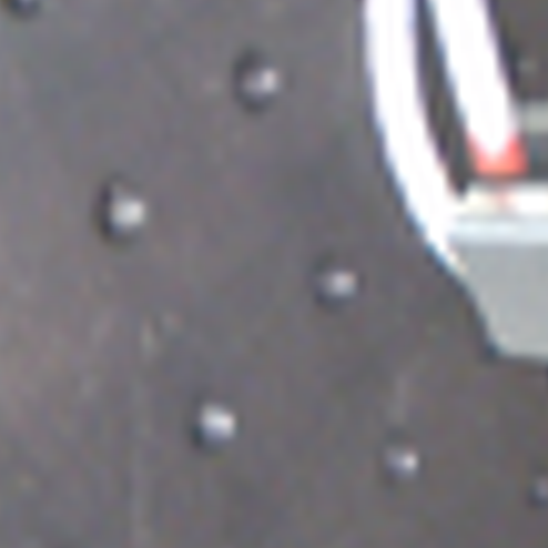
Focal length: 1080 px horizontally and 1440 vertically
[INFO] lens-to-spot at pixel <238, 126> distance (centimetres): 14.2
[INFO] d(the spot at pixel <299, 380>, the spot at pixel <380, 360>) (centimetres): 1.5
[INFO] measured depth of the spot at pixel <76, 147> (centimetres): 12.8
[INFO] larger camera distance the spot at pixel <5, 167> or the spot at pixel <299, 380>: spot at pixel <299, 380>
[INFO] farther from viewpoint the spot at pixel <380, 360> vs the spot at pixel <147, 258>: spot at pixel <380, 360>
